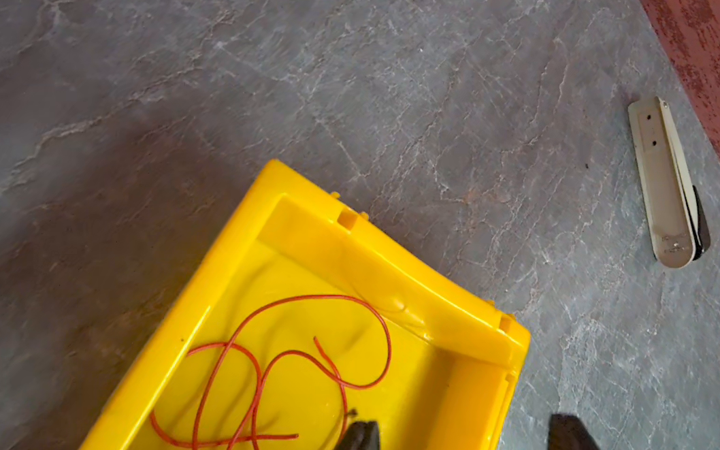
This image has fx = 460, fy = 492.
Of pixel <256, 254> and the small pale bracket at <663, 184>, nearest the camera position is pixel <256, 254>.
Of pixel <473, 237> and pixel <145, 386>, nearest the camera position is pixel <145, 386>.
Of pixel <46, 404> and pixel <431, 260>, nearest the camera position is pixel <46, 404>.
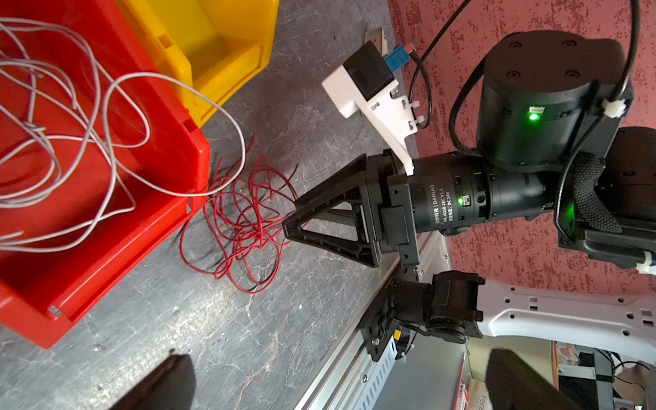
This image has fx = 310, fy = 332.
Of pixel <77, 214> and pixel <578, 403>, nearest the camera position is pixel <77, 214>.
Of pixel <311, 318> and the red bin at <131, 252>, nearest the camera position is the red bin at <131, 252>.
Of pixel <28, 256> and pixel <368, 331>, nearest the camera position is pixel <28, 256>.
